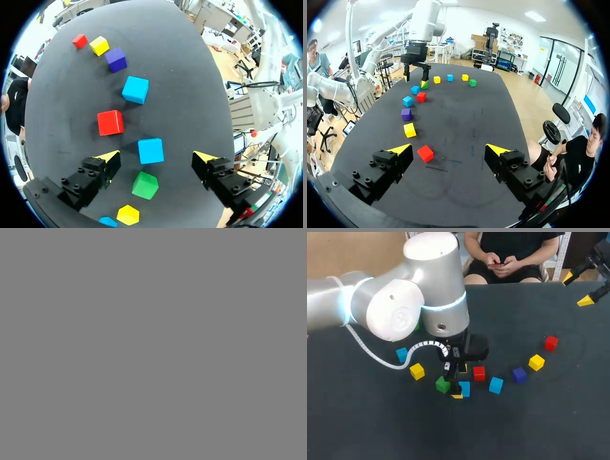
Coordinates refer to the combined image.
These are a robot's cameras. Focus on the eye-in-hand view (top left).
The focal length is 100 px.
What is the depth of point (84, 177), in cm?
4.5
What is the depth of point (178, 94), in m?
0.168
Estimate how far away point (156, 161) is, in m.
0.120
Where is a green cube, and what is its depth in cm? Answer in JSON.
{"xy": [145, 185], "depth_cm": 11.3}
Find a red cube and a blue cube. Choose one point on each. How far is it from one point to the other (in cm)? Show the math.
Red cube: pixel (110, 122), depth ≈ 12.1 cm
Blue cube: pixel (151, 151), depth ≈ 12.2 cm
Difference across the image ≈ 6.4 cm
Depth difference = 12.2 - 12.1 = 0.1 cm
Total distance = √(difference across the image² + depth difference²) = √(6.4² + 0.1²) = 6.4 cm
